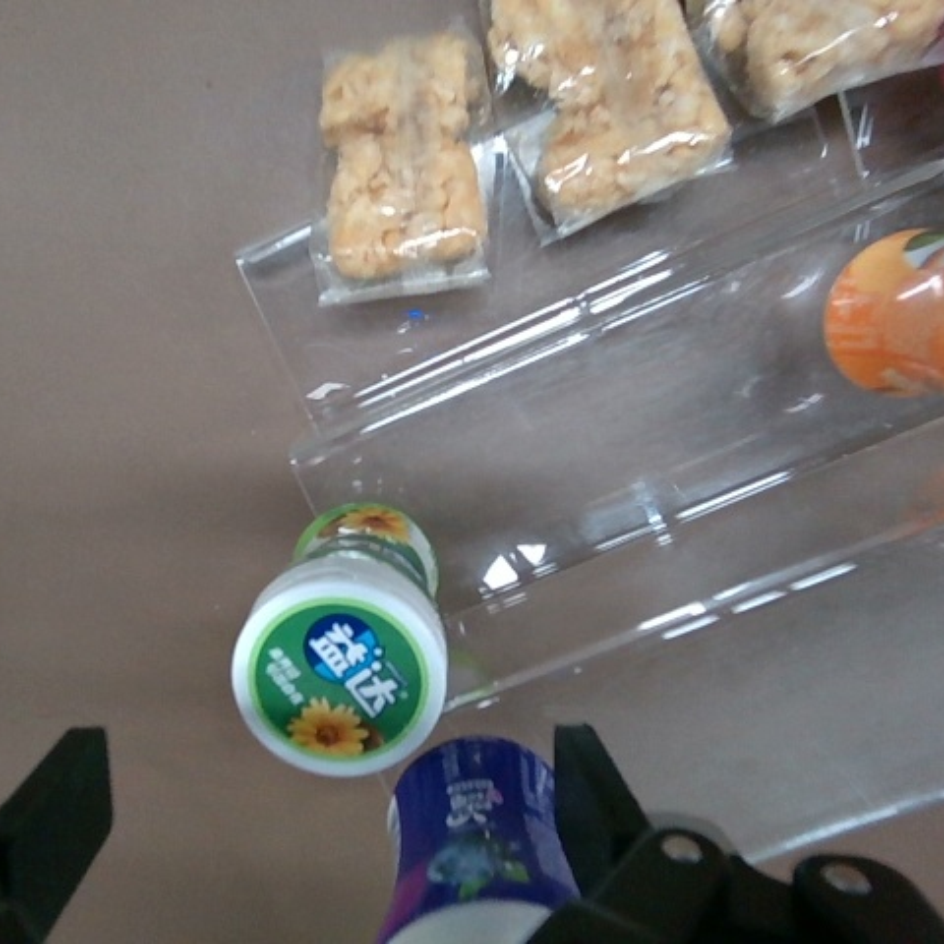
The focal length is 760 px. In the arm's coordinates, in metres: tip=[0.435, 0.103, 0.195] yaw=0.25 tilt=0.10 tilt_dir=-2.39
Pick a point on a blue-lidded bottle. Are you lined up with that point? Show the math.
Blue-lidded bottle: at (480, 828)
Spot straight below the gripper: (359, 663)
Error right in the picture ≈ 0.029 m
Error up in the picture ≈ -0.033 m
Picture right, in the arm's axes = (cos(yaw), sin(yaw)) = (cos(0.25), sin(0.25)) = (0.969, 0.247)
Picture up, in the arm's axes = (-sin(yaw), cos(yaw)) = (-0.247, 0.969)
Move = error right × picture right + error up × picture up = 0.029 × (0.969, 0.247) + (-0.033) × (-0.247, 0.969) = (0.036, -0.025) m
Goal = tip + move = (0.435, 0.103) + (0.036, -0.025) = (0.471, 0.078) m
Length of the move = √(0.036² + (-0.025)²) = 0.044 m
Lined up (within 0.02 m)? 0.044 ≥ 0.02, so no
